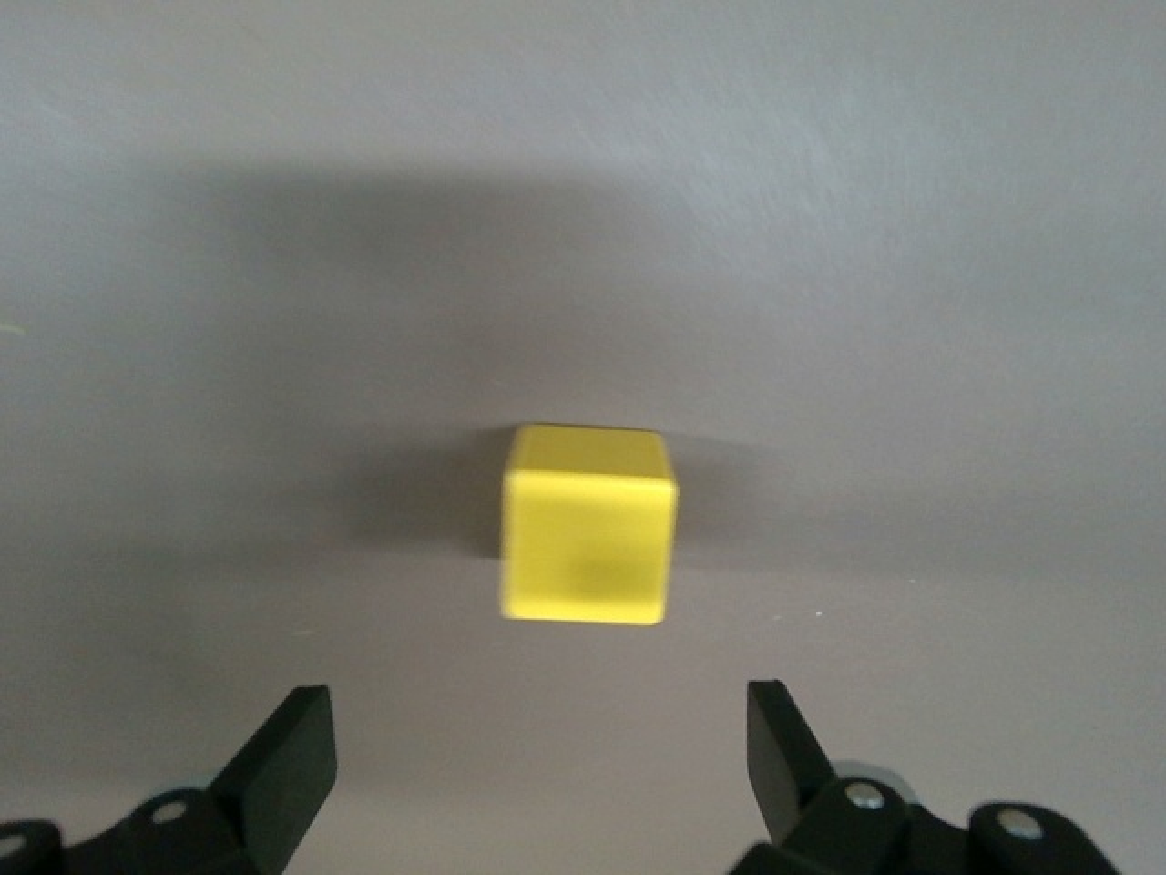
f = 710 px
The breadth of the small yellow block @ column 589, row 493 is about 2.0 in.
